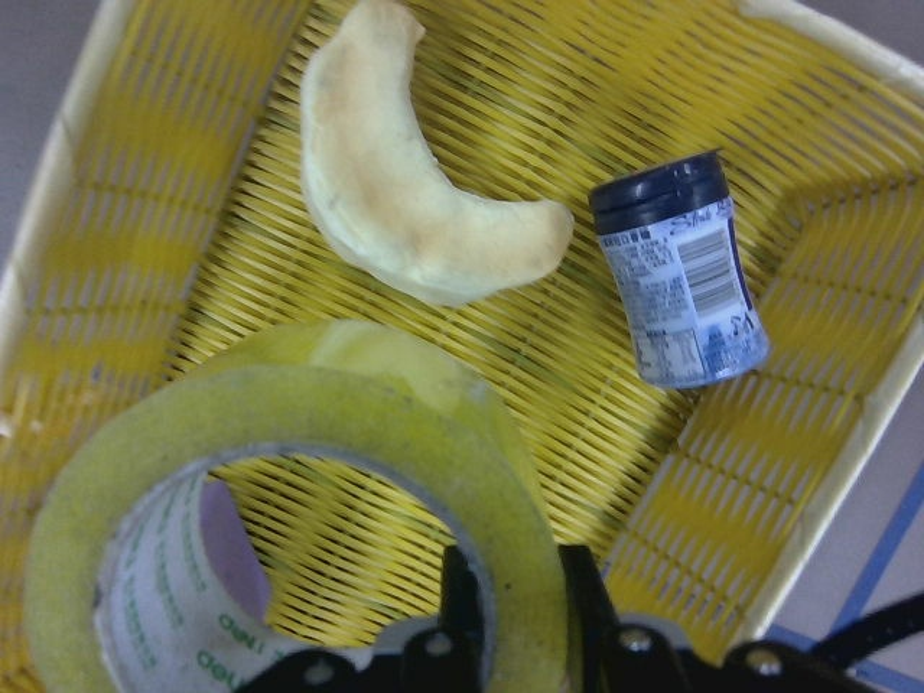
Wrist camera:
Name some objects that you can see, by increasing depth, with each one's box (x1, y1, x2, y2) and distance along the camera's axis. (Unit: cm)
blue plastic bottle: [589, 152, 770, 388]; 23.4 cm
crescent-shaped bread: [302, 0, 573, 306]; 23.6 cm
yellow plastic basket: [0, 0, 924, 692]; 25.8 cm
purple object: [199, 479, 271, 622]; 28.6 cm

